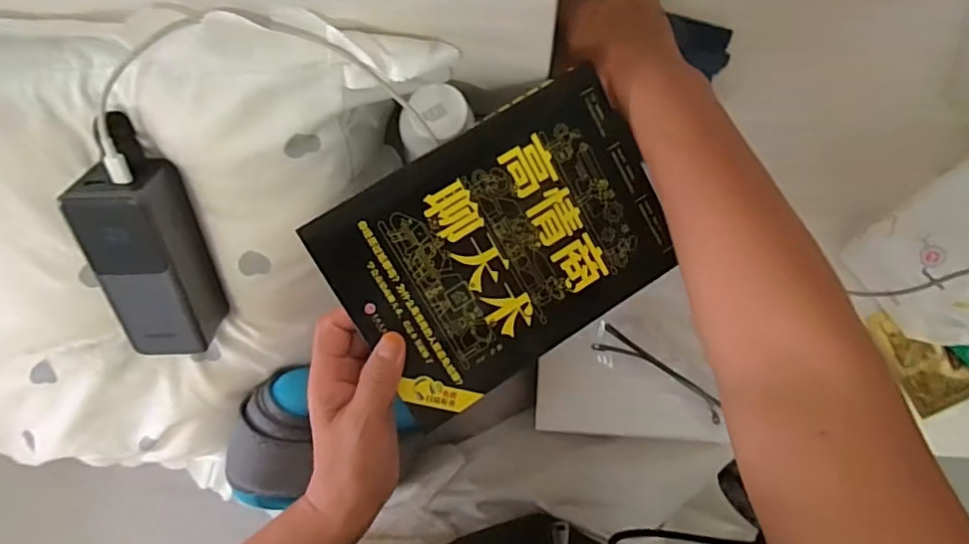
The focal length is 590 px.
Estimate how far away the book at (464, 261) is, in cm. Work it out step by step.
Edges: (354, 324), (641, 153)
Actual size ≈ 20.7 cm
Apparent size = √((641 - 354)² + (324 - 153)²) = 334 px
Depth = focal length · actual size / apparent size = 590 · 20.7 / 334 = 36.6 cm
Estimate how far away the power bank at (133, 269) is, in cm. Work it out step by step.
Edges: (100, 162), (195, 354)
Actual size ≈ 14.3 cm
Apparent size = √((195 - 100)² + (354 - 162)²) = 214 px
Depth = focal length · actual size / apparent size = 590 · 14.3 / 214 = 39.4 cm
